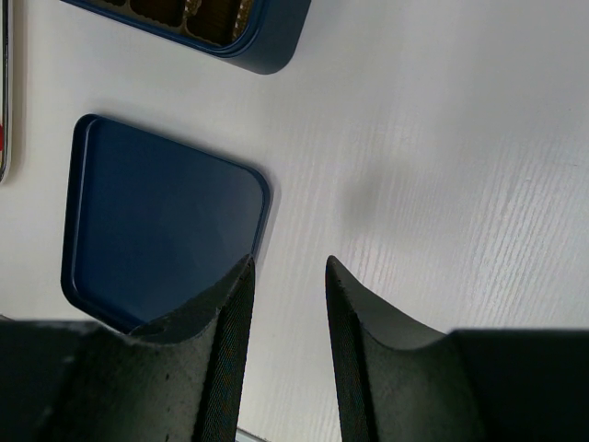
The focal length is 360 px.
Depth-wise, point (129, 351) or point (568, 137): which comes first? I'd say point (129, 351).
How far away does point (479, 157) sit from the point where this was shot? About 21.1 centimetres.
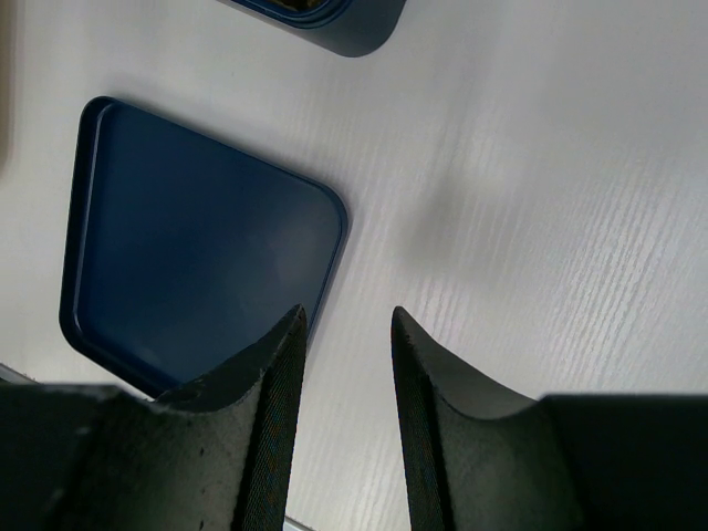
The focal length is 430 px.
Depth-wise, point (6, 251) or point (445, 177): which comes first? I'd say point (445, 177).
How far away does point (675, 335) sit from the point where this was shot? About 19.1 centimetres.
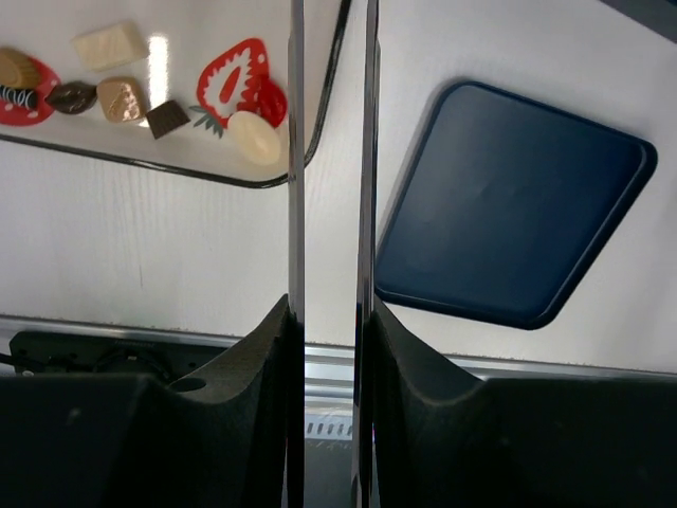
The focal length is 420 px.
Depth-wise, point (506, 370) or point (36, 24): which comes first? I'd say point (36, 24).
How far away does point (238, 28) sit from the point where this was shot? About 25.5 centimetres.
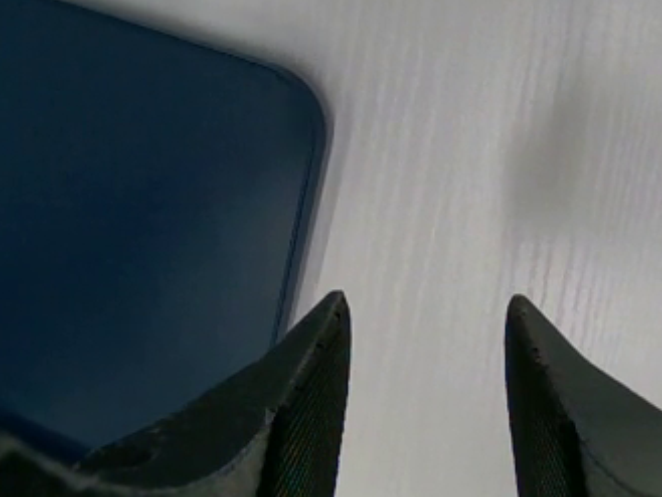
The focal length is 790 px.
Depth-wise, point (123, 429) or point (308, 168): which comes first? I'd say point (308, 168).
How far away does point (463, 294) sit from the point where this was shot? About 25.0 centimetres.
